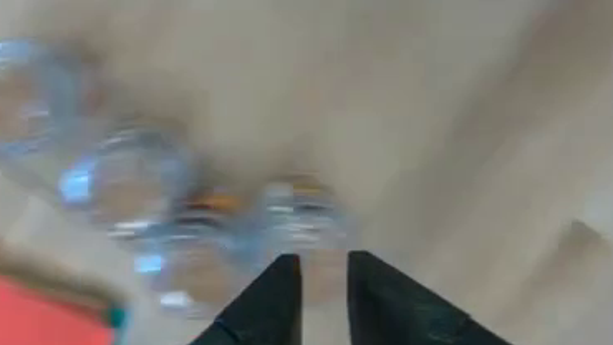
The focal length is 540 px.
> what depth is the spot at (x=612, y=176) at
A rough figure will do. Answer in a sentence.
That's 307 mm.
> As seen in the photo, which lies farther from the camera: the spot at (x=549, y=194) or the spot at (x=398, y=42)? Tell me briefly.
Farther: the spot at (x=549, y=194)
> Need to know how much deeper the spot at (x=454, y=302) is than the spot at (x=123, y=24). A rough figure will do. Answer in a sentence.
The spot at (x=454, y=302) sits 104 mm further back.
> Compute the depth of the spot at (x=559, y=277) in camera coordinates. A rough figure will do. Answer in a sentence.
That's 322 mm.
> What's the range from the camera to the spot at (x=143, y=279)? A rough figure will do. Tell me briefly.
296 mm.
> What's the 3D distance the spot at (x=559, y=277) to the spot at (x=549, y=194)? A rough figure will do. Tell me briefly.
roughly 53 mm
